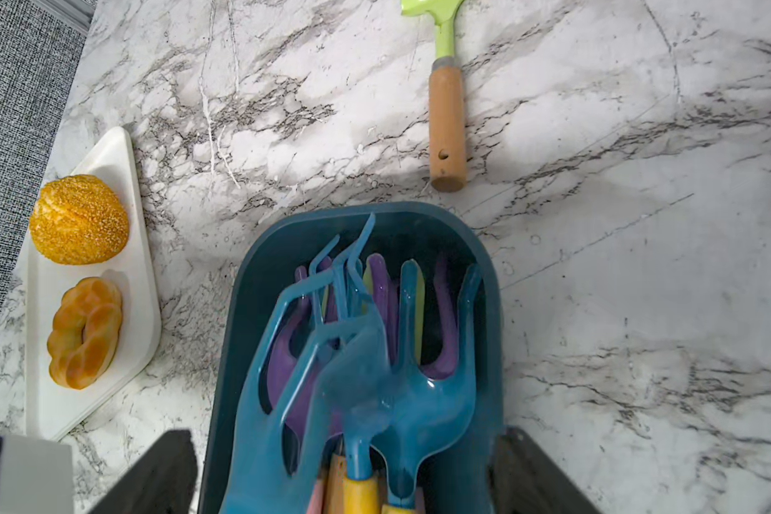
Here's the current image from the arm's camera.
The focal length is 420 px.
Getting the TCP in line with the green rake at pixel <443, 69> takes 0.068 metres right and 0.045 metres up.
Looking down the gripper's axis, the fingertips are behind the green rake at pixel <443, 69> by 0.239 metres.
